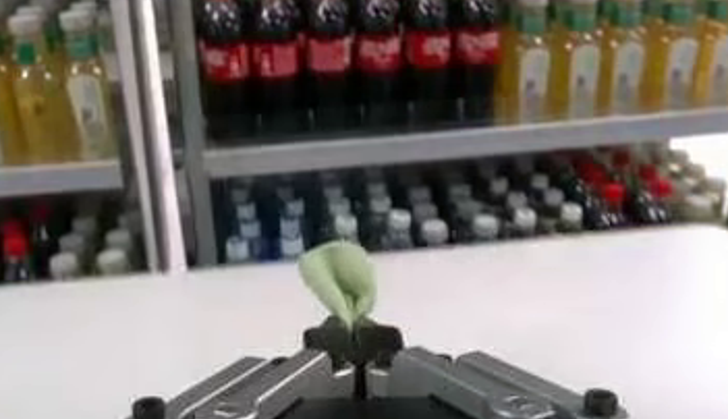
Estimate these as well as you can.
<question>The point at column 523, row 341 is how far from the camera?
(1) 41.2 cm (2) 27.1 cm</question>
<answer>1</answer>
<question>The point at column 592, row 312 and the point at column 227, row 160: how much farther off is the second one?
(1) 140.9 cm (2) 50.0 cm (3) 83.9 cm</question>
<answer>2</answer>
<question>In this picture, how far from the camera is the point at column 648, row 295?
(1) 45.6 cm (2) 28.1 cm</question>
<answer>1</answer>
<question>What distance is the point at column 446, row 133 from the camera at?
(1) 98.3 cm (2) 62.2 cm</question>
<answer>1</answer>
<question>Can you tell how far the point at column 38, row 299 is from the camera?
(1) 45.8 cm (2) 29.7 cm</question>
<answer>1</answer>
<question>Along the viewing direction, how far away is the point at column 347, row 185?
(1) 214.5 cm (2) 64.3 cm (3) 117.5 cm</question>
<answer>3</answer>
